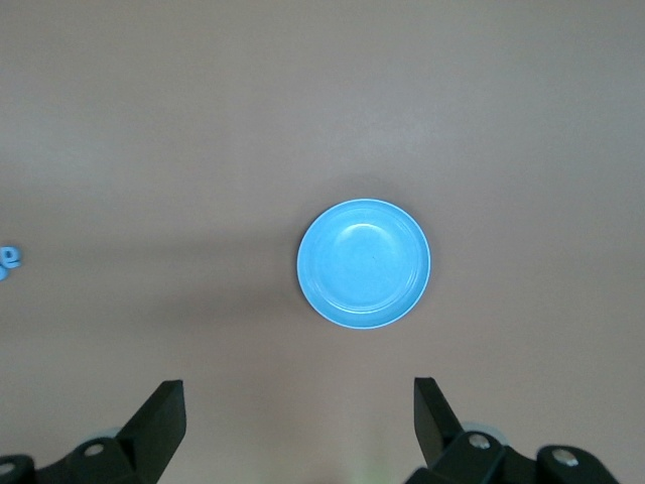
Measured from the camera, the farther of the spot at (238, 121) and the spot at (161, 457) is the spot at (238, 121).
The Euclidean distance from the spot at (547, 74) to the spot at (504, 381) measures 479 mm.
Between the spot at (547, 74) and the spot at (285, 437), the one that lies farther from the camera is the spot at (285, 437).
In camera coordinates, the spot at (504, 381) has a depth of 637 mm.
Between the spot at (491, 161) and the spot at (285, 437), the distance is 550 mm.
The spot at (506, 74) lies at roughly 557 mm from the camera.
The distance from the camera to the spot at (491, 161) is 577 mm.
